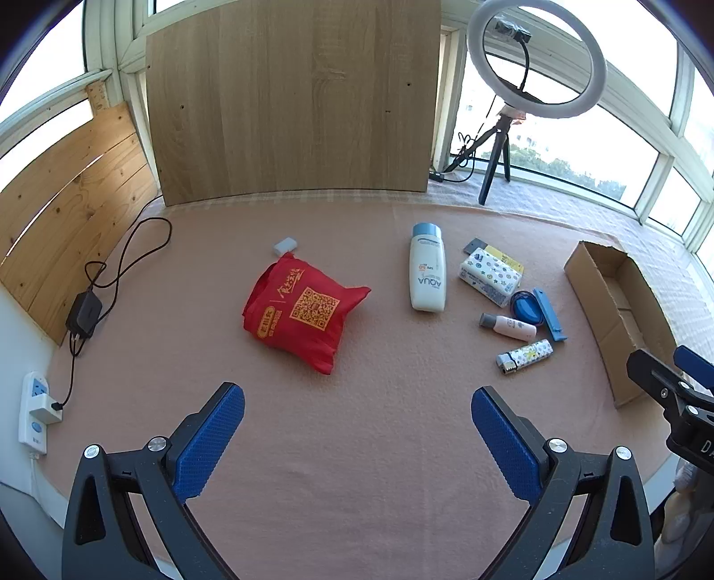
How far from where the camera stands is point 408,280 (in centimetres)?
33.8

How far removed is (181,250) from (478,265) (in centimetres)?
44.2

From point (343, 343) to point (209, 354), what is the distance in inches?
5.88

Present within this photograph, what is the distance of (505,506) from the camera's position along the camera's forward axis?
174 mm

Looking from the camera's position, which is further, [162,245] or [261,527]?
[162,245]

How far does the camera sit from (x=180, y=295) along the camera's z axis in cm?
31.5

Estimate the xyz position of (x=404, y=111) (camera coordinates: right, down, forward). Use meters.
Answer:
(0.078, -0.327, 0.379)

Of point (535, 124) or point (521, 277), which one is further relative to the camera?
point (535, 124)

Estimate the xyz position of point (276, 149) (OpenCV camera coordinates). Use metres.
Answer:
(-0.147, -0.274, 0.418)

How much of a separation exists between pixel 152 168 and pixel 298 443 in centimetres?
69.0

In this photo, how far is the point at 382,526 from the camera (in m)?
0.172

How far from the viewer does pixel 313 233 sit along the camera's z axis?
39.3 centimetres

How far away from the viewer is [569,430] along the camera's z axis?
212 millimetres

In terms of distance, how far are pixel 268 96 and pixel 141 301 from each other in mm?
387

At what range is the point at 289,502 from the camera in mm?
182

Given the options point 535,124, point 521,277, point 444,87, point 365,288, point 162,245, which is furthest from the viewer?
point 535,124

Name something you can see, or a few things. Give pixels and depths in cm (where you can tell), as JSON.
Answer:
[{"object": "small white case", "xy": [285, 246]}, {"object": "white AQUA bottle", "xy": [427, 273], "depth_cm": 31.2}, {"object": "patterned lighter", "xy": [525, 355], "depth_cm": 26.2}, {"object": "open cardboard box", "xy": [598, 312]}, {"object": "white power strip", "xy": [34, 410]}, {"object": "slatted panel", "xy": [67, 214]}]

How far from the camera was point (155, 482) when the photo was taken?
4.6 centimetres
